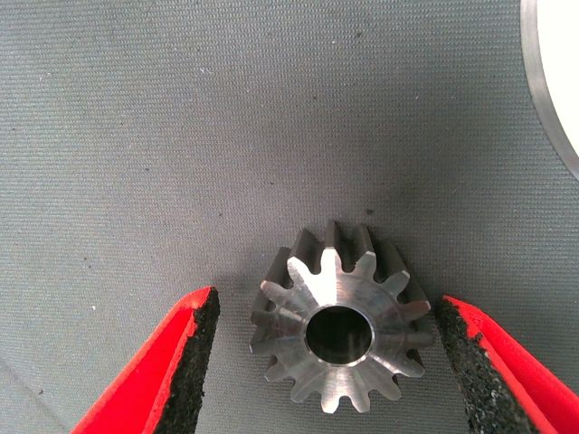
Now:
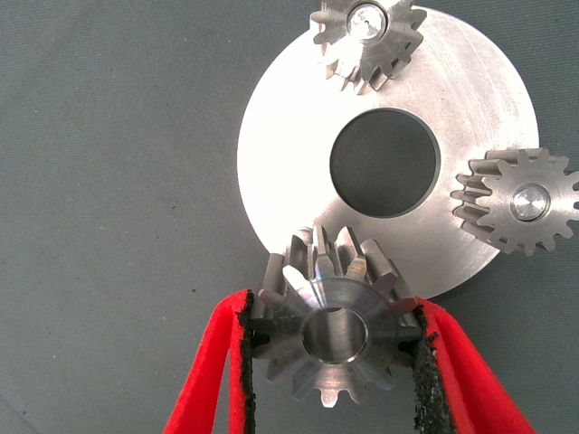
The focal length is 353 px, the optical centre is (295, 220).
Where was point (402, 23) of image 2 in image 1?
out of view
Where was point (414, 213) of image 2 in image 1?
out of view
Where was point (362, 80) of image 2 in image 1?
out of view
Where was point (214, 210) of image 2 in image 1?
[449, 45]
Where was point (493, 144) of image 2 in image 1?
out of view
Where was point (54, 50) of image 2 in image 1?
out of view
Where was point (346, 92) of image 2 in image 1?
out of view
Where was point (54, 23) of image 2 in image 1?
out of view
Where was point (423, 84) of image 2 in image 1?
out of view
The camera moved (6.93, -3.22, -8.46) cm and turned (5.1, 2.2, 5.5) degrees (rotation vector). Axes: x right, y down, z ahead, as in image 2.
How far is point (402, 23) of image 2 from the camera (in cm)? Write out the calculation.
In image 1: out of view, so can't triangulate
Depth ≈ 12.1 cm
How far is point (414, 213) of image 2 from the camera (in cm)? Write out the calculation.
In image 1: out of view, so can't triangulate
Depth ≈ 16.0 cm
